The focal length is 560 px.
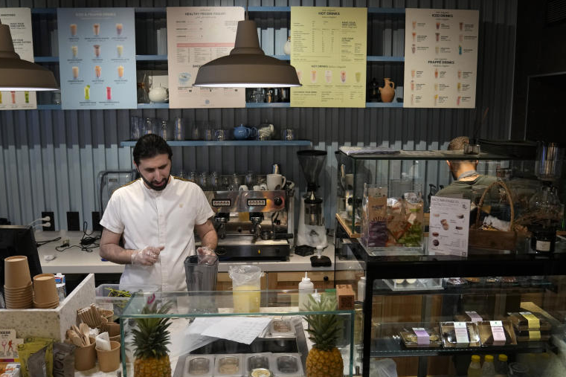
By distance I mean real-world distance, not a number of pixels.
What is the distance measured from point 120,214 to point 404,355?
5.62ft

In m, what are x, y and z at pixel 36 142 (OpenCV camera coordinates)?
(-1.99, -0.37, 4.42)

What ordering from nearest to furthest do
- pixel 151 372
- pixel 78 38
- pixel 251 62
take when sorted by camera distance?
pixel 151 372 < pixel 251 62 < pixel 78 38

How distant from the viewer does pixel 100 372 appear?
6.60 feet

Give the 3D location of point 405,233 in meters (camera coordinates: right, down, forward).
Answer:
(0.46, 0.17, 2.11)

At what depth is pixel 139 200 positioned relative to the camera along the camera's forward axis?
3.09 metres

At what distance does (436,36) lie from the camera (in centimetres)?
422

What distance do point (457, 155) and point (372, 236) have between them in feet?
1.49

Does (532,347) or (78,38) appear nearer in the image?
(532,347)

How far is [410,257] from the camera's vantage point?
6.66ft

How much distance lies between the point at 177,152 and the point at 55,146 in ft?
3.24

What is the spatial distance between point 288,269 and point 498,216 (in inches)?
77.2

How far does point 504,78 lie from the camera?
15.2 ft

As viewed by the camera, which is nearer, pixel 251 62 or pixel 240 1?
pixel 251 62

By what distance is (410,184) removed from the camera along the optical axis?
2.13 m

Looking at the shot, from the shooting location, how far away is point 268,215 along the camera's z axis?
4092 millimetres

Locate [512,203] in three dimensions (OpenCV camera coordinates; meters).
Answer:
(0.86, 0.06, 2.12)

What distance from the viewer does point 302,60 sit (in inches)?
162

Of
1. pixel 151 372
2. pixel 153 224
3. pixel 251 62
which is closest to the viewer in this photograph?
pixel 151 372

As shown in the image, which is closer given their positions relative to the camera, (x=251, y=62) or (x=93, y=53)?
(x=251, y=62)

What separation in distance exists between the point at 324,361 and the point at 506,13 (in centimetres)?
377

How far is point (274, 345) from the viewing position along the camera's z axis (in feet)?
6.68

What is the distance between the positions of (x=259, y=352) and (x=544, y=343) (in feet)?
3.89
